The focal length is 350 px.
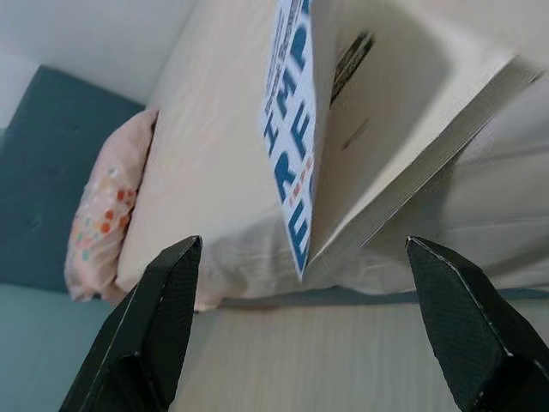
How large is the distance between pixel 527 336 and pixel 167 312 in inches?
2.94

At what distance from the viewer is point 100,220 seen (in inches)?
41.11

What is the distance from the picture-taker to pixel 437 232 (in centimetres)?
19.8

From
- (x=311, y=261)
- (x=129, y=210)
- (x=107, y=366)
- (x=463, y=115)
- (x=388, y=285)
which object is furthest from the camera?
(x=129, y=210)

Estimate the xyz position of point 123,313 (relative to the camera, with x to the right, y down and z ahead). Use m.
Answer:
(-0.032, 0.024, 0.074)

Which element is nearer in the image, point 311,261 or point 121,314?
point 121,314

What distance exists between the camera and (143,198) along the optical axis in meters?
1.013

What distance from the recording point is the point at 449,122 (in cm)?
13.7

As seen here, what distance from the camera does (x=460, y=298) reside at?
83 mm

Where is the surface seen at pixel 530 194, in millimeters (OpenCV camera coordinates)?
(112, -3, 154)

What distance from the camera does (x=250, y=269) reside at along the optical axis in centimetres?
42.1

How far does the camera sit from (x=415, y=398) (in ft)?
1.813

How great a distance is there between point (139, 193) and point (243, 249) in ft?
2.716

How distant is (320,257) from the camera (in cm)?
18.4

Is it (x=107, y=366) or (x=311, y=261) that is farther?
(x=311, y=261)

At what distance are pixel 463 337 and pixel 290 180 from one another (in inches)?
5.45

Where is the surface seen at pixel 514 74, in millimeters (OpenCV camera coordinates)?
(83, -44, 121)

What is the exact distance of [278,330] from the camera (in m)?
0.920

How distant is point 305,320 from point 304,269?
715 mm

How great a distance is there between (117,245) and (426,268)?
1105 millimetres

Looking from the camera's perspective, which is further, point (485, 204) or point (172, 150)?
point (172, 150)

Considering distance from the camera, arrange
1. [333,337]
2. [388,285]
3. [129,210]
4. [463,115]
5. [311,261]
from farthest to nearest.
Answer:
[129,210] → [333,337] → [388,285] → [311,261] → [463,115]

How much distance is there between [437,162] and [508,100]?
0.110ft
